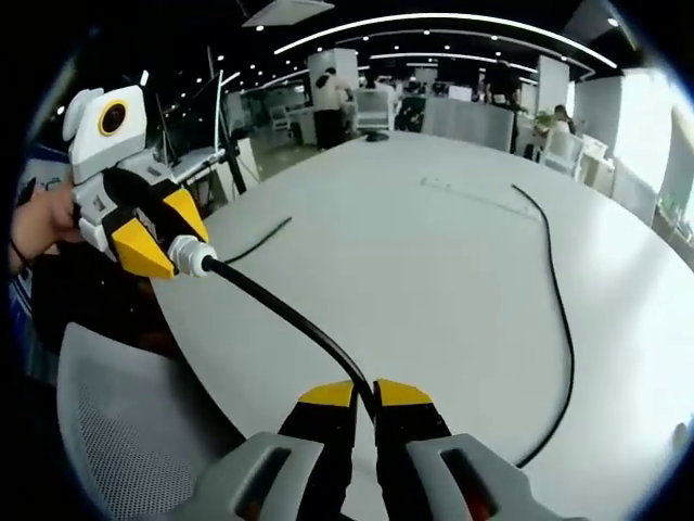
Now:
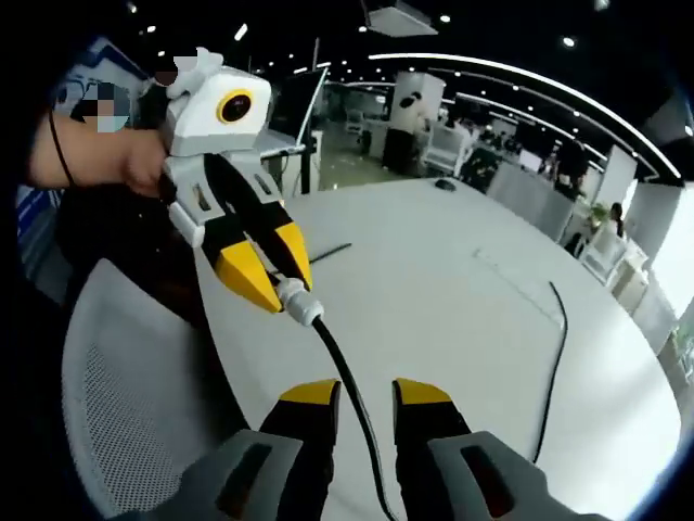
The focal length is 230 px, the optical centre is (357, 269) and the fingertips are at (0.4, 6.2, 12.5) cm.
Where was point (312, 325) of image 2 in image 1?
[207, 270]
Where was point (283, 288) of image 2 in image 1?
[173, 248]
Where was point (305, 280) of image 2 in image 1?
[199, 235]
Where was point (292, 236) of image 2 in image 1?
[180, 200]
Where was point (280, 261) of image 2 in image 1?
[173, 227]
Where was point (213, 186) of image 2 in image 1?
[109, 191]
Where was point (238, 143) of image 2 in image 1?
[127, 150]
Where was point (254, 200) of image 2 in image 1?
[144, 185]
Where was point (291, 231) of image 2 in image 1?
[179, 197]
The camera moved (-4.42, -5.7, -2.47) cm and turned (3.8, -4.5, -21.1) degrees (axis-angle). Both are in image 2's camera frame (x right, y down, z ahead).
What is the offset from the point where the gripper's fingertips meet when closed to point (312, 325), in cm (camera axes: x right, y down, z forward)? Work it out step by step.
Match in image 1: (207, 270)
Lens distortion: too large to triangulate
Depth by eye ~ 13.2 cm
Right of the camera = (x - centre x) * depth / focal length = (312 - 357) * 13.2 / 230 = -2.6 cm
Down from the camera = (y - centre y) * depth / focal length = (325 - 269) * 13.2 / 230 = 3.2 cm
Offset = (right, down, depth) - fingertips = (-2.6, 3.2, 13.2) - (0.4, 6.2, 12.5) = (-3.0, -3.0, 0.7) cm
Between the fingers? no
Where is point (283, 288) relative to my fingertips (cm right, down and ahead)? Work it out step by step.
Match in image 1: (173, 248)
Lens distortion: too large to triangulate
Depth by eye ~ 13.8 cm
Right of the camera ~ -4.6 cm
Down from the camera ~ 1.1 cm
Offset = (right, down, depth) - fingertips = (-4.6, 1.1, 13.8) - (0.4, 6.2, 12.5) = (-5.0, -5.1, 1.3) cm
Between the fingers? no
